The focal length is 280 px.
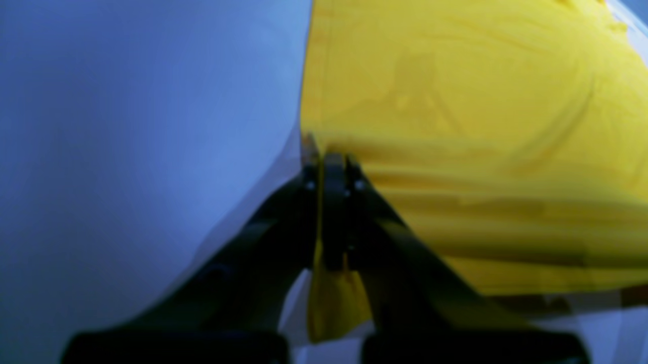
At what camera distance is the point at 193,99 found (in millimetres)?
220

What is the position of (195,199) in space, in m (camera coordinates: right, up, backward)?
(-0.094, -0.010, -0.193)

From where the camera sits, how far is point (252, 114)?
0.23 metres

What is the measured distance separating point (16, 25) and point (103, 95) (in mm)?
90

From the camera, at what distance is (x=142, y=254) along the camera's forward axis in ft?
0.57

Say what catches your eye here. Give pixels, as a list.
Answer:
- T-shirt (454, 126)

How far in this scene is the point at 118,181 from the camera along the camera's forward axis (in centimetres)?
18.4

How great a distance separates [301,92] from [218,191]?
11.3 cm

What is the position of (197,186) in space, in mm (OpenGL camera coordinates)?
(-94, -1, -196)

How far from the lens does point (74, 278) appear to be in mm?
160

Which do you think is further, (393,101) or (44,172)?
(393,101)

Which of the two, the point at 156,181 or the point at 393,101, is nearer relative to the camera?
the point at 156,181

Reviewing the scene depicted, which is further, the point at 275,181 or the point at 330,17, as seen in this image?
the point at 330,17

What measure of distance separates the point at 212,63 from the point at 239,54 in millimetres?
26

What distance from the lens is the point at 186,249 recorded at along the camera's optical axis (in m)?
0.18

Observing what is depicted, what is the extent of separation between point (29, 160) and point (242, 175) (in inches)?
5.25

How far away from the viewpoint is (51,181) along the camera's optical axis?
174 millimetres

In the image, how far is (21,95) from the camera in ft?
0.61
